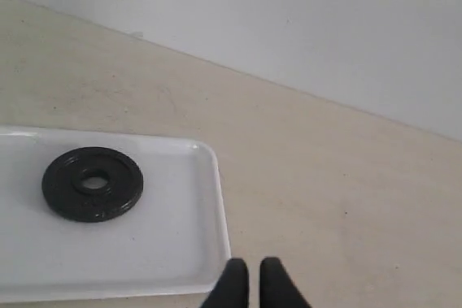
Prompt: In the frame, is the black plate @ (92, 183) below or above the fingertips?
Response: Above

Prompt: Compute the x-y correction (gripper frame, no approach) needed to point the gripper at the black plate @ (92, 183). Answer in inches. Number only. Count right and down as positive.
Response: (-6.4, 2.9)

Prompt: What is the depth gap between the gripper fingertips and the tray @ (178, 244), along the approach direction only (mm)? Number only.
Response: 242

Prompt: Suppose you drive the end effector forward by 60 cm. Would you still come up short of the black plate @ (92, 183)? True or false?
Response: False

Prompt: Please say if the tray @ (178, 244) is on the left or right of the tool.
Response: left

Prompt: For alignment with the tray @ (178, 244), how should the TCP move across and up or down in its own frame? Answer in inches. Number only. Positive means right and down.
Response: (-2.9, 4.9)

